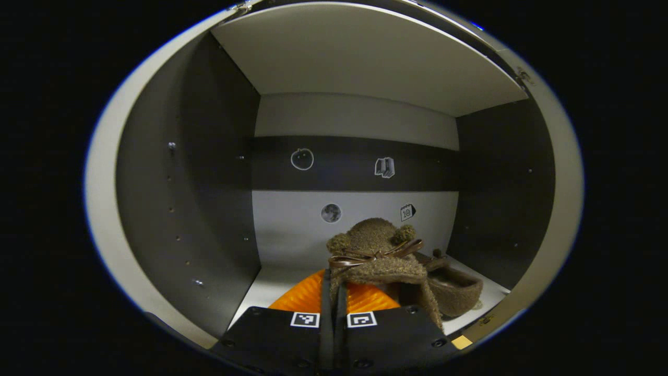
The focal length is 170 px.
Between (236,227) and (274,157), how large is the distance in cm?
16.7

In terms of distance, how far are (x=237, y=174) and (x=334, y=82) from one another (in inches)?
10.28

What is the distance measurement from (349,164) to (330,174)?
0.044 metres

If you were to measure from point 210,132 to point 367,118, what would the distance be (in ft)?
0.953

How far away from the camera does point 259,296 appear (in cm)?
22.5

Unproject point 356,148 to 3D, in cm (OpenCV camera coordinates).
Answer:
(4.6, -9.5, 32.0)

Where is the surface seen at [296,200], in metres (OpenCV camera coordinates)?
(-0.073, 0.022, 0.326)

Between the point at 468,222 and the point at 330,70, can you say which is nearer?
the point at 330,70

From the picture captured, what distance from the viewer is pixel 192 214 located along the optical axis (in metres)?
0.135

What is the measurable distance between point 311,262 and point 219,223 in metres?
0.229

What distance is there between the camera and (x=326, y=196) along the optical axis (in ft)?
1.076

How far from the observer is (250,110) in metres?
0.264

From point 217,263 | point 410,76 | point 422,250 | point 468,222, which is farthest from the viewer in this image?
point 422,250

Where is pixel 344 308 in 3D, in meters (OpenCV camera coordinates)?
(0.006, 0.075, 0.071)

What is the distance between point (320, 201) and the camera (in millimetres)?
329

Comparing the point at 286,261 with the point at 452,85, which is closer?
the point at 452,85

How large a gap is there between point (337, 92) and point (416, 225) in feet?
1.253

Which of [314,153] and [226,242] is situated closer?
[226,242]

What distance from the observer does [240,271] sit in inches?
9.17

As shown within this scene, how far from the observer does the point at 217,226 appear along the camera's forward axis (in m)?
0.187

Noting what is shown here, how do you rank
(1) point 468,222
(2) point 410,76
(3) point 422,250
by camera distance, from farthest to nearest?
(3) point 422,250 > (1) point 468,222 > (2) point 410,76

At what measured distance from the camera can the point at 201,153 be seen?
5.82 inches

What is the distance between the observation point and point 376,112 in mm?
314
